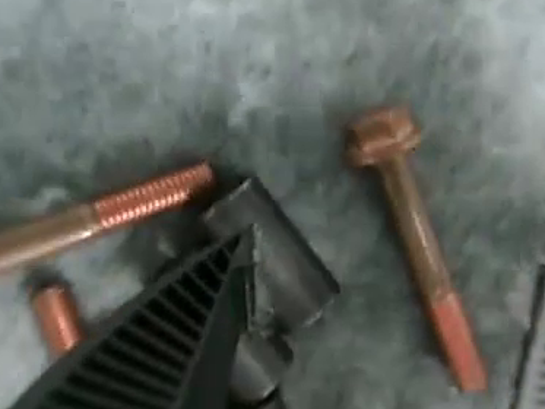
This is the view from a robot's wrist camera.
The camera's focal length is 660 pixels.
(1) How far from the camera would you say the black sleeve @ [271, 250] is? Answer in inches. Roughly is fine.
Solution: 6 inches.
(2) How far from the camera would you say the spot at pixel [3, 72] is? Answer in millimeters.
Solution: 147 millimeters.
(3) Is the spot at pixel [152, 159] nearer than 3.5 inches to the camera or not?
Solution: No.
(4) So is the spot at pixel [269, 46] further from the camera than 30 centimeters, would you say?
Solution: No.
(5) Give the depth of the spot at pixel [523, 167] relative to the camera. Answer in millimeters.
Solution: 171 millimeters.
